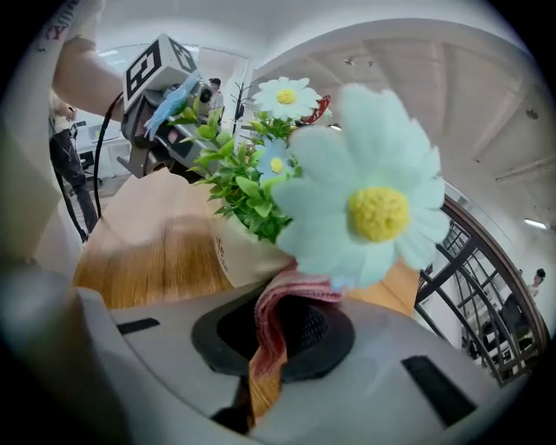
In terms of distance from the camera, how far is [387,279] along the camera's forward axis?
19.1 cm

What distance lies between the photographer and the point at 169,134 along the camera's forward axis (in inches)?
3.65

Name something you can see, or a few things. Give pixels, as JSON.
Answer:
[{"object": "pinkish-red cloth", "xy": [269, 335]}]

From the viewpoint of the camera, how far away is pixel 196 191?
0.872 feet

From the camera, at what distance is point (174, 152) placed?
99 mm

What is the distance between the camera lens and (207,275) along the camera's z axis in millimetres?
136

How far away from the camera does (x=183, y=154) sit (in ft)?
0.328

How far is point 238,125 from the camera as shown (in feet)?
7.072

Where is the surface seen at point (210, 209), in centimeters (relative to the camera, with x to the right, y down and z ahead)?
(-12.9, -1.9, 23.2)

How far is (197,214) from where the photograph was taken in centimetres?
21.2

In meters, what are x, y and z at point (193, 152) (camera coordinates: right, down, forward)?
(-0.079, -0.061, 0.101)
